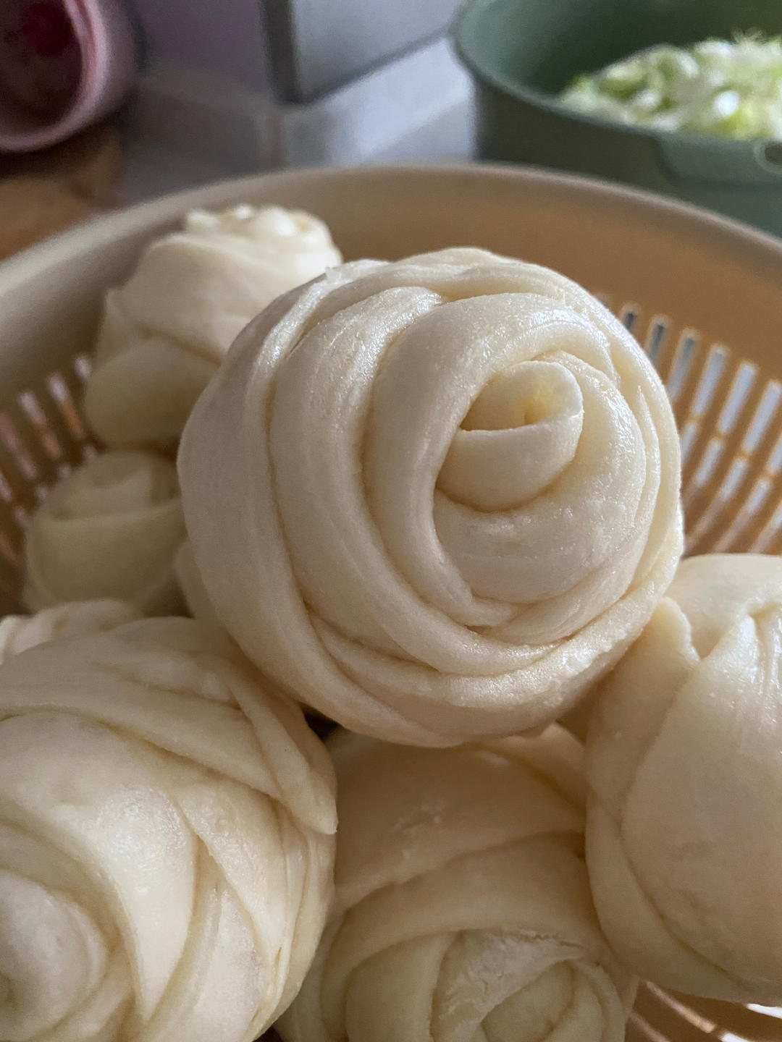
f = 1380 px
Q1. In three-dimensional space, how far apart are the basket slot opening seen at (40, 425) and the flower-shaped steamed bun seen at (434, 495), in inches? A rough figure will do. Digits only.
A1. 6

Q2. 6 inches: is the flower-shaped steamed bun seen at (434, 495) wider than that?
A2. nope

Q3. Which is the more faraway one, the flower-shaped steamed bun seen at (434, 495) or the basket slot opening seen at (40, 425)?
A3. basket slot opening

